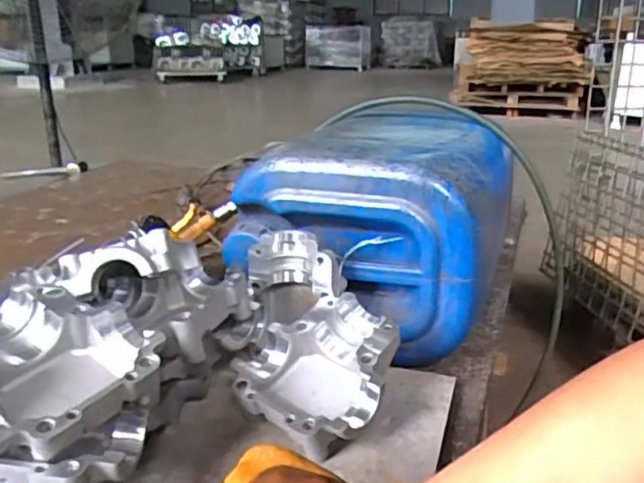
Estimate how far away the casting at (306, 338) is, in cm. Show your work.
Edges: (300, 230), (300, 435)
Actual span ≈ 19.8 cm
Apparent span = 435 - 230 = 205 px
Focal length ≈ 620 px
Distance from the camera = focal length × actual span / apparent span = 620 × 19.8 / 205 = 59.9 cm
